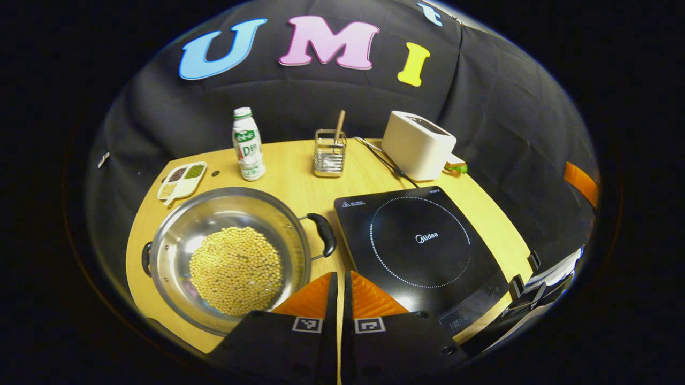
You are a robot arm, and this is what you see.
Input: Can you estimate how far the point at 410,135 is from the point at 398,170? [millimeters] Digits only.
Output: 116
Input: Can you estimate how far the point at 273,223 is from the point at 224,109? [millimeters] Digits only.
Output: 551
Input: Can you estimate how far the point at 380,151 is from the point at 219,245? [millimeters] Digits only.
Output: 563
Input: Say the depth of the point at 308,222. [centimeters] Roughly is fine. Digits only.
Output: 32
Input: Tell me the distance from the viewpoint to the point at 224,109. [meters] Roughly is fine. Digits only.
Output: 0.44
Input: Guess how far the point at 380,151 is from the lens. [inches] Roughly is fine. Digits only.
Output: 23
